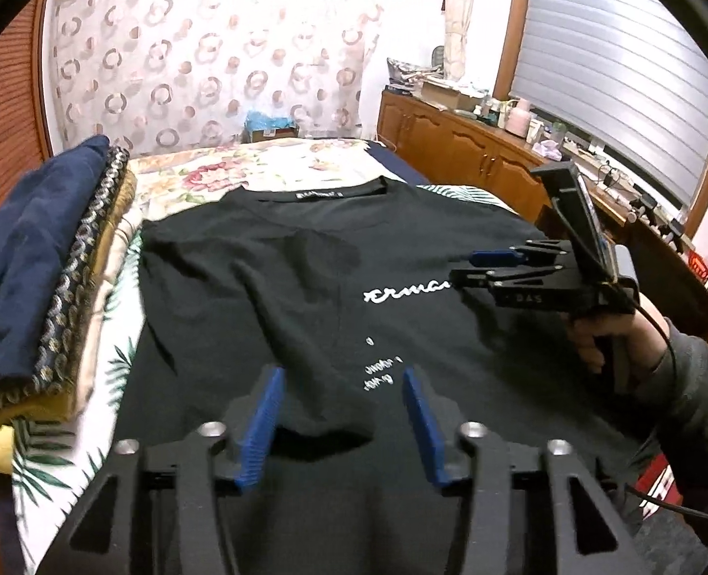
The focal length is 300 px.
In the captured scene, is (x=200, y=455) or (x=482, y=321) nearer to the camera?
(x=200, y=455)

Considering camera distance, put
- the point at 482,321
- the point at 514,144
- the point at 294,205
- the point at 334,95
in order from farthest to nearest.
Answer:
the point at 334,95 → the point at 514,144 → the point at 294,205 → the point at 482,321

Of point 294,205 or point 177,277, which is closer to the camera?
point 177,277

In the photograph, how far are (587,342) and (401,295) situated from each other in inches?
6.73

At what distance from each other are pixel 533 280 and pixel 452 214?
192 mm

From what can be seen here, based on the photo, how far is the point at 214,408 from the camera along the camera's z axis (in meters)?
0.15

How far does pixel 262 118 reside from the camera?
1661mm

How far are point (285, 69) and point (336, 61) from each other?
34.5 centimetres

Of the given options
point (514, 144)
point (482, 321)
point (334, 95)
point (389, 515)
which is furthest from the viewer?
point (334, 95)

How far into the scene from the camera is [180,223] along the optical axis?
272 mm

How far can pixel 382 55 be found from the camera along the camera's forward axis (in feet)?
5.58

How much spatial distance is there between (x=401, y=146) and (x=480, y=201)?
171.5 cm

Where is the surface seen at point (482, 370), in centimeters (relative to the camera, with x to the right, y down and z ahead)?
(9.7, 6.1, 20.8)

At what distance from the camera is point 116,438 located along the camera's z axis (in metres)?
0.12

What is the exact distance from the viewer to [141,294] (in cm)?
21.1

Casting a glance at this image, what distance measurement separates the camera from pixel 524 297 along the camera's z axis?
0.661 ft

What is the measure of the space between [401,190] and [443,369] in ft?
0.86

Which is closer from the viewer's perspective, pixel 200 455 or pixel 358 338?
pixel 200 455

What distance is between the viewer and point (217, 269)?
0.24m

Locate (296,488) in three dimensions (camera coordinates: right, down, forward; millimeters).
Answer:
(-30, 106, 133)

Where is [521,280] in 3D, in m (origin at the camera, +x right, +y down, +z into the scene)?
(0.128, -0.007, 0.207)

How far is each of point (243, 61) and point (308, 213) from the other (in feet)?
5.94

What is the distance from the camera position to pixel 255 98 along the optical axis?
62.89 inches
